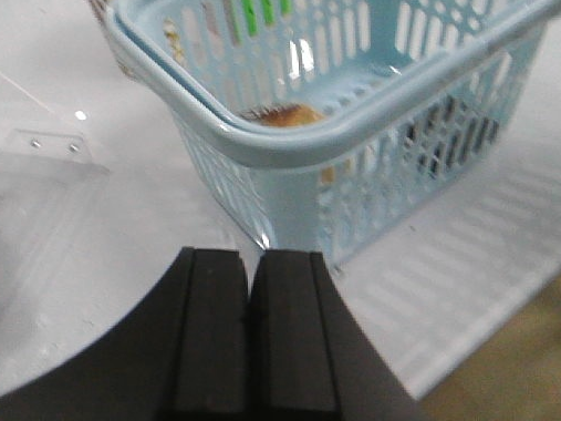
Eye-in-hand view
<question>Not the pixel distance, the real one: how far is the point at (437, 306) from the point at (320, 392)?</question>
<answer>369 mm</answer>
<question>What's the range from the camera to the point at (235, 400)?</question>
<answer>73 mm</answer>
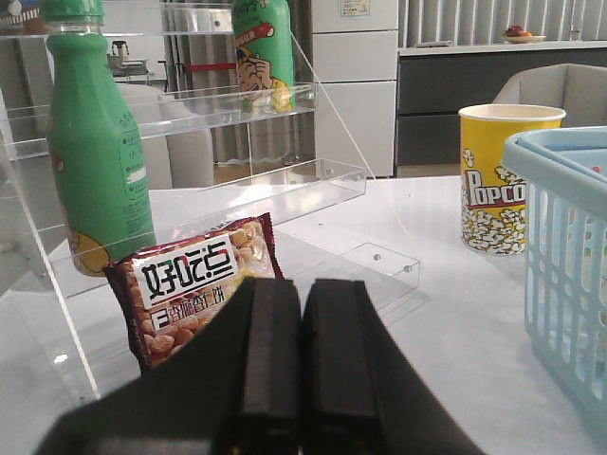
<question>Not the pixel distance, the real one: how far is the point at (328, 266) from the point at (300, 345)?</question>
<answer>502 mm</answer>
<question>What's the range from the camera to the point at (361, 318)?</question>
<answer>96 mm</answer>
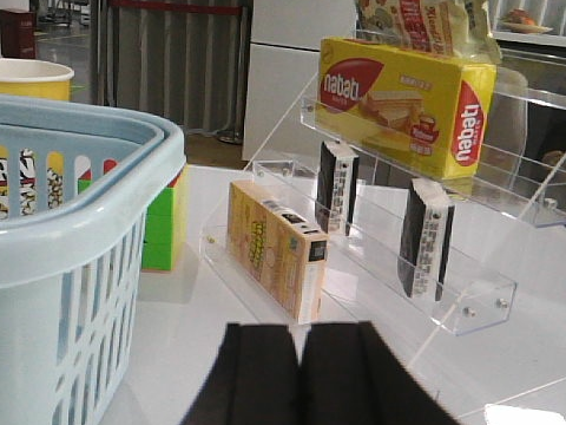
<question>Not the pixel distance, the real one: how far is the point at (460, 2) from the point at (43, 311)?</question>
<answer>401 mm</answer>
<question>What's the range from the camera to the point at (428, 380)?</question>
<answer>454 mm</answer>
